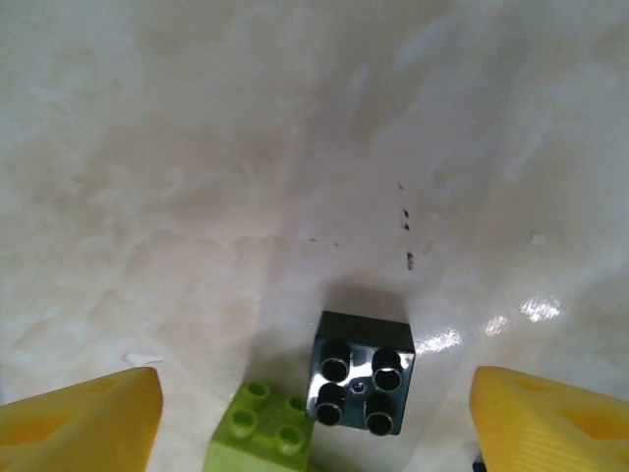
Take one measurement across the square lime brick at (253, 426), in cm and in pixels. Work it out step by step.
True span ≈ 3.3 cm
Edge pixels: (217, 426), (313, 426)
Apparent span = 313 − 217 = 96 px
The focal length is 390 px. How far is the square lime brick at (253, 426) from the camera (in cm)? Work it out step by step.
Depth = focal length × true span / apparent span = 390 × 3.3 / 96 = 13.4 cm
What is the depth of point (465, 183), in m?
0.121
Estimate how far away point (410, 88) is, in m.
0.117
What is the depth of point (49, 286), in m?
0.153
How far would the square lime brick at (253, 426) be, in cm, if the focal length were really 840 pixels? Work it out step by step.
Depth = focal length × true span / apparent span = 840 × 3.3 / 96 = 28.9 cm
